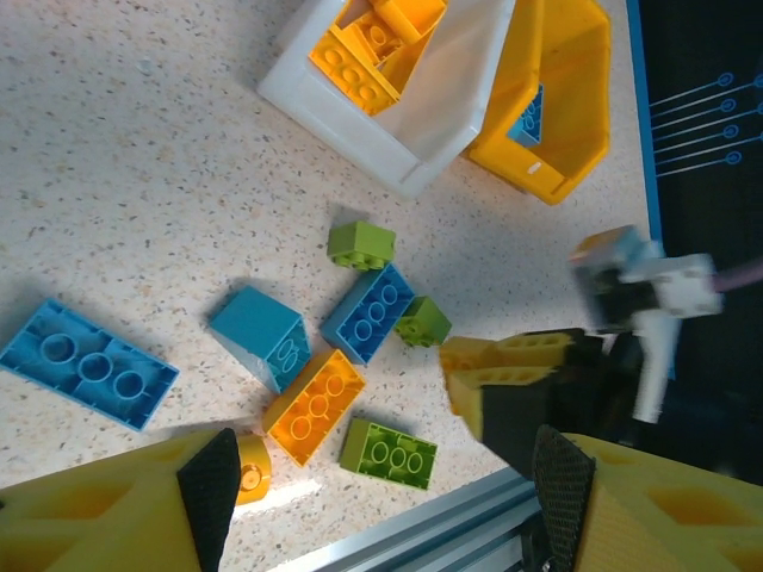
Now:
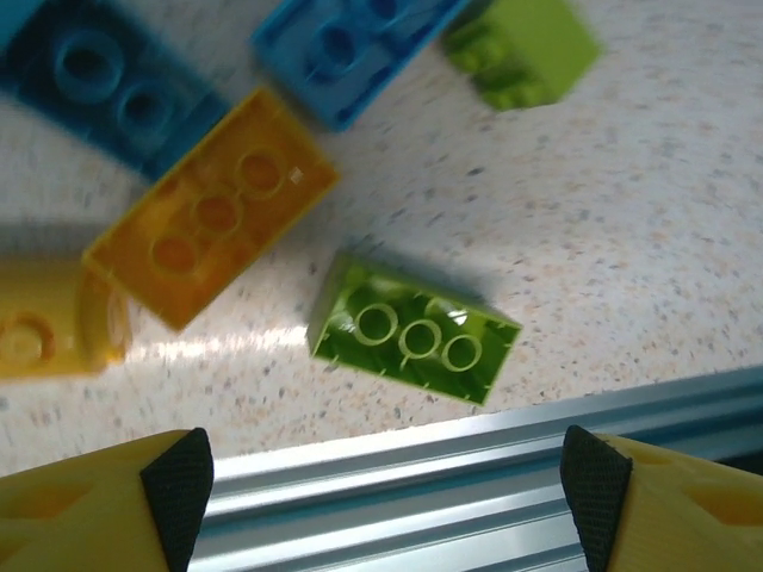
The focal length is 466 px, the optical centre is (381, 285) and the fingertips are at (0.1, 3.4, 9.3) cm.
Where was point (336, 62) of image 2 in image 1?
[363, 336]
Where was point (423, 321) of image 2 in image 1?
[398, 448]
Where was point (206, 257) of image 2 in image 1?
[312, 427]
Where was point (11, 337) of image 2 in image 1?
[248, 476]
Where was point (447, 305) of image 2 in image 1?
[405, 438]
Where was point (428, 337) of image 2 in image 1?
[401, 456]
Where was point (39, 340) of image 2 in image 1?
[258, 477]
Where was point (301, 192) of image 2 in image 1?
[350, 393]
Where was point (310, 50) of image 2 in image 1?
[354, 332]
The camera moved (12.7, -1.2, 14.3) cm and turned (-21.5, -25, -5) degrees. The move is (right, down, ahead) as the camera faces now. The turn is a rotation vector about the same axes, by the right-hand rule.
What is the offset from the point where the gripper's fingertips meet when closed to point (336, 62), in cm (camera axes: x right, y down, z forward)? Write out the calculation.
Match in image 1: (363, 336)
Lens distortion: small
Without the rotation = (363, 336) rotated by (21.5, 25, 5) degrees = (585, 160)
Disparity in x = 585 - 336 = 249 px
Pixels from centre = 585 - 381 = 204 px
Depth = (focal length × move right - pixels from centre × move ahead) / disparity = (466 × 12.7 - 204 × 14.3) / 249 = (5918.2 - 2917.2) / 249 = 3001 / 249 = 12.1 cm
Right of the camera = (x - centre x) × depth / focal length = (336 - 381) × 12.1 / 466 = -1.2 cm
Down from the camera = (y - centre y) × depth / focal length = (62 - 285) × 12.1 / 466 = -5.8 cm
Offset = (right, down, depth) - fingertips = (-1.2, -5.8, 12.1) - (0.1, 3.4, 9.3) = (-1.3, -9.2, 2.8) cm
Is that point where the fingertips would close? no
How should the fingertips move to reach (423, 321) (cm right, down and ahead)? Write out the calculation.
Match in image 1: (398, 448)
Lens distortion: small
Without the rotation = (398, 448) rotated by (21.5, 25, 5) degrees = (605, 282)
Disparity in x = 605 - 423 = 182 px
Pixels from centre = 605 - 381 = 224 px
Depth = (focal length × move right - pixels from centre × move ahead) / disparity = (466 × 12.7 - 224 × 14.3) / 182 = (5918.2 - 3203.2) / 182 = 2715 / 182 = 14.9 cm
Right of the camera = (x - centre x) × depth / focal length = (423 - 381) × 14.9 / 466 = 1.3 cm
Down from the camera = (y - centre y) × depth / focal length = (321 - 285) × 14.9 / 466 = 1.2 cm
Offset = (right, down, depth) - fingertips = (1.3, 1.2, 14.9) - (0.1, 3.4, 9.3) = (1.2, -2.2, 5.6) cm
Is that point where the fingertips would close? no
